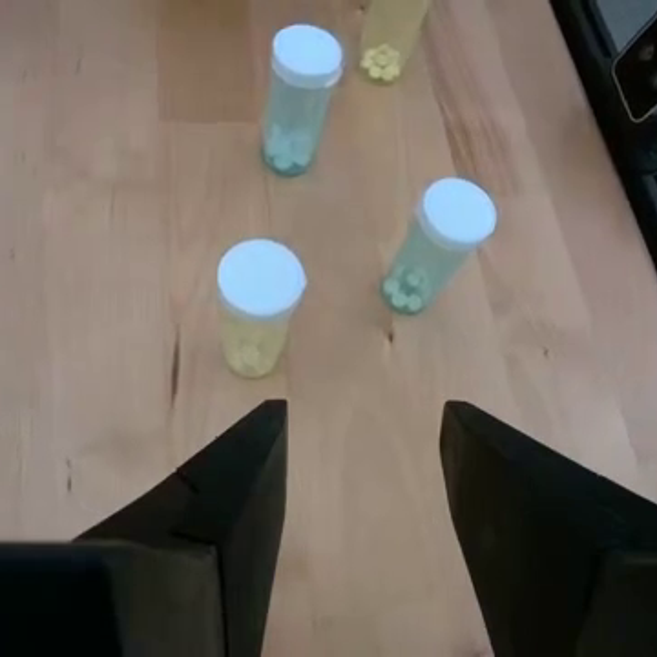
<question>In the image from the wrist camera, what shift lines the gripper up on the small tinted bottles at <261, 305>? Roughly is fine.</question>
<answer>left: 25 mm, up: 2 mm</answer>
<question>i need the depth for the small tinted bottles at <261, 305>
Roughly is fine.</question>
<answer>roughly 181 mm</answer>
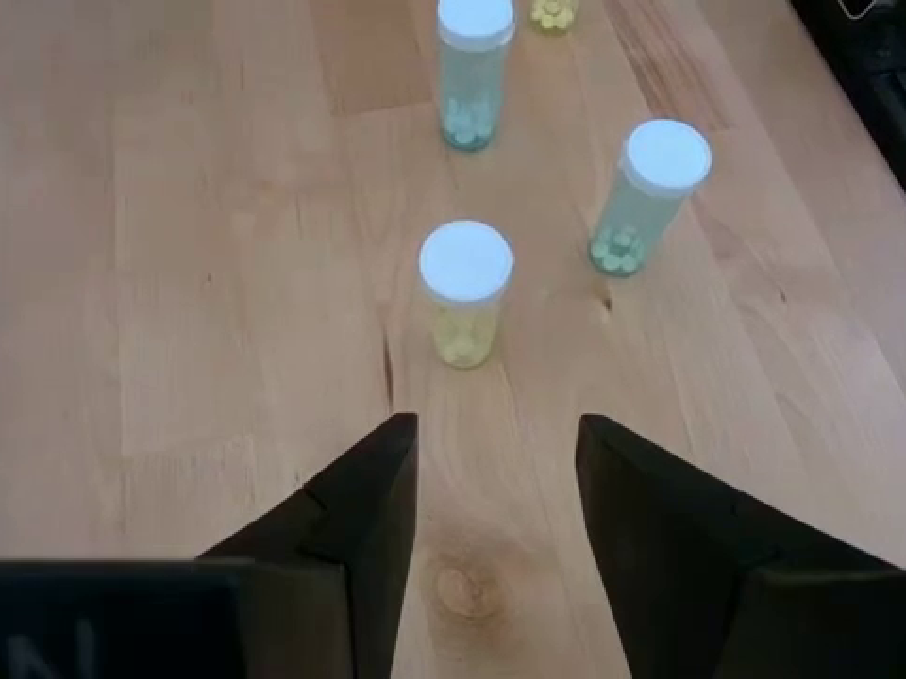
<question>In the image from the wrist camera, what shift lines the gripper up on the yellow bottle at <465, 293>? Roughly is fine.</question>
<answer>left: 4 mm, up: 9 mm</answer>
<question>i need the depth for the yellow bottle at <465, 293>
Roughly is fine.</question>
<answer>roughly 176 mm</answer>
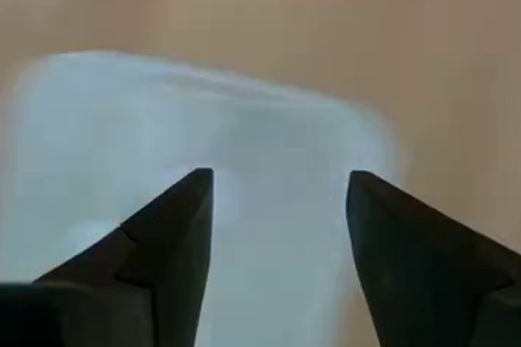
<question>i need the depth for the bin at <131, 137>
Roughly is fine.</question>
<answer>roughly 248 mm</answer>
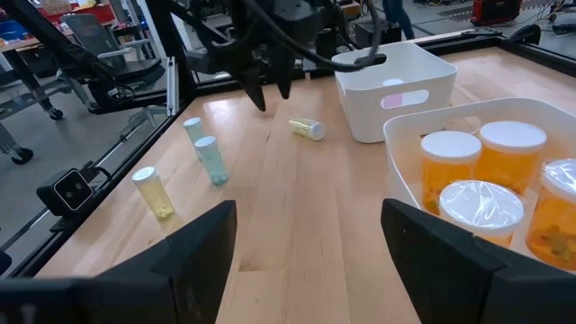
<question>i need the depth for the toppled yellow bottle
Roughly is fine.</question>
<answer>roughly 445 mm</answer>
